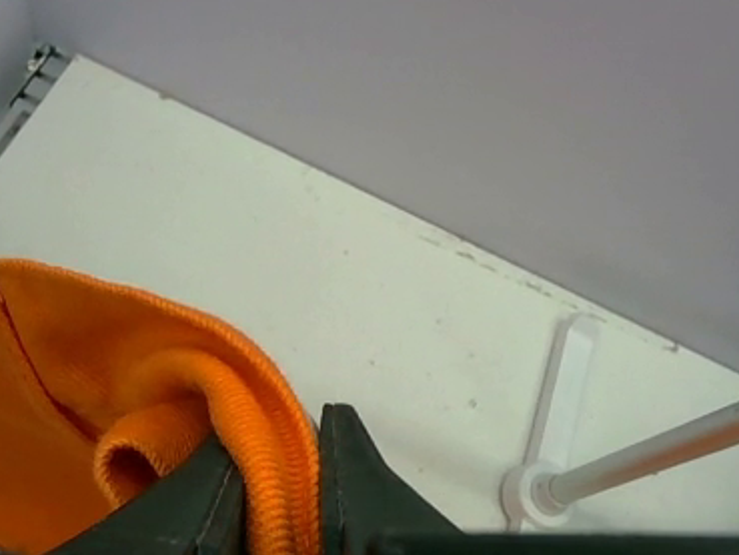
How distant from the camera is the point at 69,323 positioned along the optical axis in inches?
5.79

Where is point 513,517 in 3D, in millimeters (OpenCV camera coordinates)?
(120, 202, 650)

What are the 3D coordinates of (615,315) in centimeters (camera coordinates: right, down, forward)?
(25.0, 4.0, 81.1)

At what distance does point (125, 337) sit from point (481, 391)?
1.963 feet

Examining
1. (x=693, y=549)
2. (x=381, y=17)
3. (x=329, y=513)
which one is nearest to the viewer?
(x=693, y=549)

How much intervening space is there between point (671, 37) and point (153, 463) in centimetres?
53.3

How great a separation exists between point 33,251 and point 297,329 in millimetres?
232

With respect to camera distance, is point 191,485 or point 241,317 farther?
point 241,317

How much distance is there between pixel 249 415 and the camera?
0.382 ft

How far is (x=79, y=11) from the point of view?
71.2cm

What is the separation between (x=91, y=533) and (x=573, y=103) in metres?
0.602

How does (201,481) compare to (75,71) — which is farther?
(75,71)

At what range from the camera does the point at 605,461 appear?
1.881ft

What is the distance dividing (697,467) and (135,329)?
73.5 cm

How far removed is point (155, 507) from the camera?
0.090 m

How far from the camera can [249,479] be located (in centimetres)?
10.6

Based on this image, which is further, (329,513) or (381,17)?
(381,17)

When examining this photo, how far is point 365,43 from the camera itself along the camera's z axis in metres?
0.647

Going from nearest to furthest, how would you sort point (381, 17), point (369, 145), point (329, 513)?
point (329, 513) → point (381, 17) → point (369, 145)

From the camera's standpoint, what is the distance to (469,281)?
30.37 inches

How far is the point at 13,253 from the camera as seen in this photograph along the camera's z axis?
63.5cm

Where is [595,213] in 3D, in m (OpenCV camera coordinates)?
(0.200, -0.056, 0.715)

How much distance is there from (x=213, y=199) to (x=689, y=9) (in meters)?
0.413
